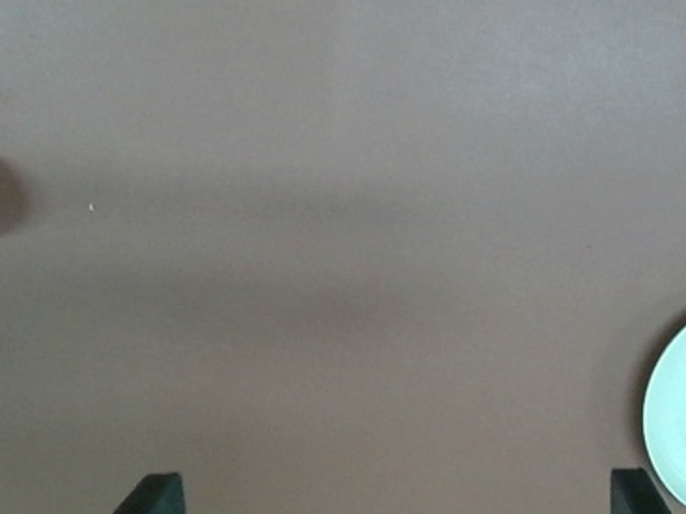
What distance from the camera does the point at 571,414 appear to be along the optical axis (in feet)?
2.120

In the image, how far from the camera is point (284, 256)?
2.140 ft

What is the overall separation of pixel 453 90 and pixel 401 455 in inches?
13.21

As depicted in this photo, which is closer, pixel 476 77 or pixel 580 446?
pixel 476 77

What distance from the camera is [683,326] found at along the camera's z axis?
61.5 centimetres

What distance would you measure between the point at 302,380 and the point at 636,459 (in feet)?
1.038

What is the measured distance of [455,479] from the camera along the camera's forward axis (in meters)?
0.673

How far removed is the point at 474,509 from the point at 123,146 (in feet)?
1.498

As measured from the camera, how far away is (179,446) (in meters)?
0.702

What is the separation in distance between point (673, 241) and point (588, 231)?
77 millimetres

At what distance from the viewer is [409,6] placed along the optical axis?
1.947ft

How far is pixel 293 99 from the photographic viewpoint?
0.623 meters

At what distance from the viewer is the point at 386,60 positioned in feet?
1.986

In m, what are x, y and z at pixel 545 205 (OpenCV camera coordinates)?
(0.176, -0.045, 0.612)

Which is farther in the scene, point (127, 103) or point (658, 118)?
point (127, 103)

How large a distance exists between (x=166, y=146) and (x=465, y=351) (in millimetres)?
318

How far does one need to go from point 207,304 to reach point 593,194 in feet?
1.167

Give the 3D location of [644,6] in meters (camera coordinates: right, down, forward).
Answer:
(0.251, -0.210, 0.565)

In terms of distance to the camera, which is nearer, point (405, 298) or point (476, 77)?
point (476, 77)

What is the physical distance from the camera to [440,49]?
23.50 inches

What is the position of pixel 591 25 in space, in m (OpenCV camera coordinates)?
(0.208, -0.195, 0.575)
